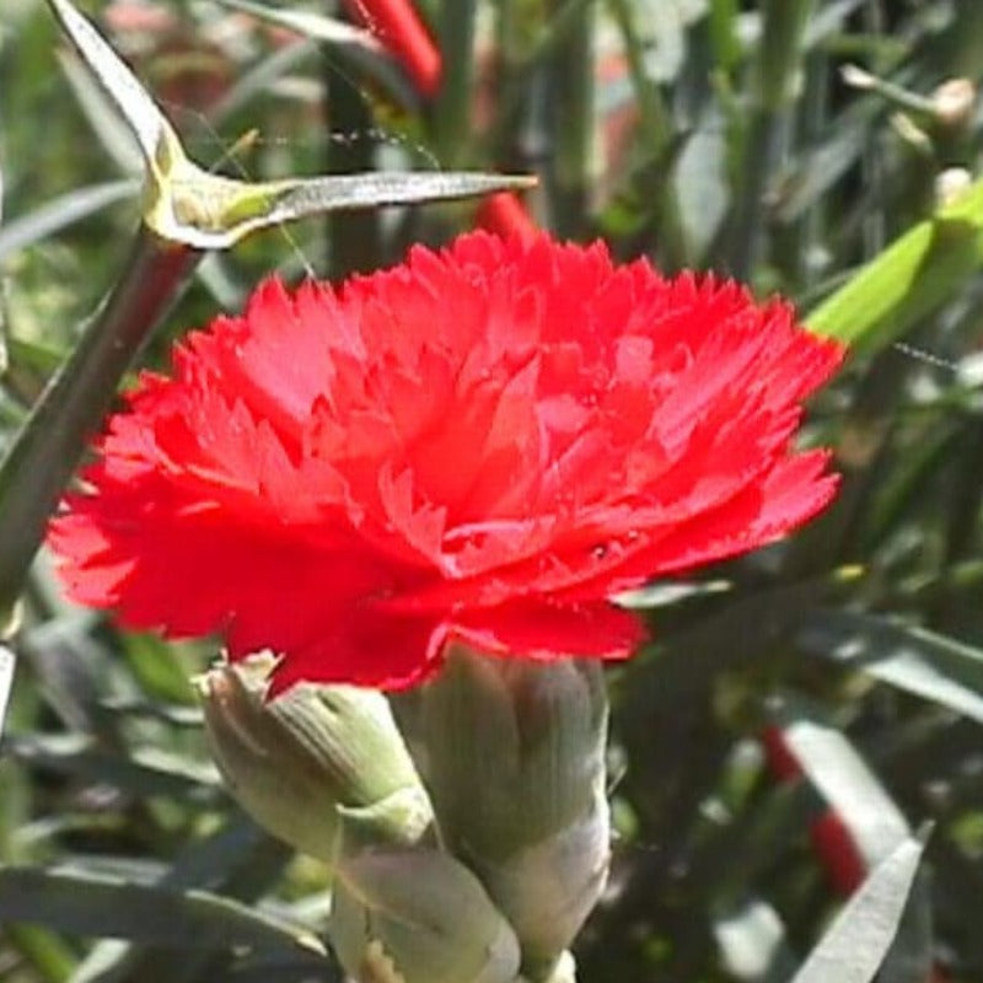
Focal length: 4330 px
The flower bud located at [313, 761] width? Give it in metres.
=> 0.011 m
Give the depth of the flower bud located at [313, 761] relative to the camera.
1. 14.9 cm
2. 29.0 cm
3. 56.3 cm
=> 2.
